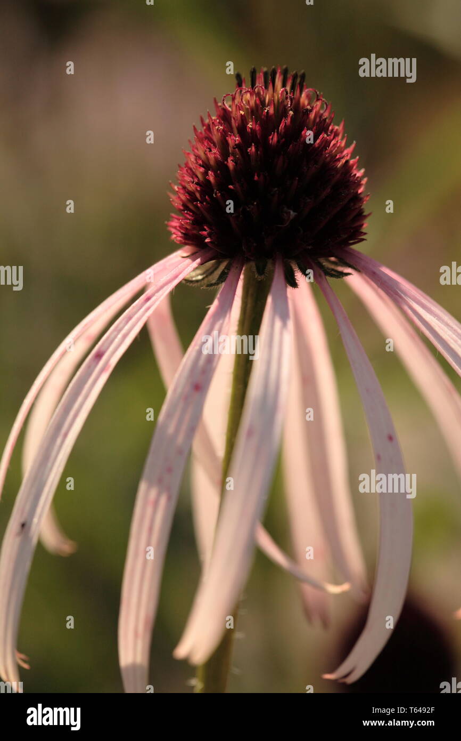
need width of the spiky floret located at x=269, y=177
~27 mm

need width of the drooping petal located at x=166, y=493
~5 mm

How long does the drooping petal located at x=166, y=493 measure from end to end?
~54 mm

Compute the depth of the flower stem located at x=240, y=385 in camera coordinates.
~135 mm

Need depth of the spiky floret located at x=269, y=177 from the camera.
~138 mm

what depth is the drooping petal located at x=166, y=493 at
~115 mm

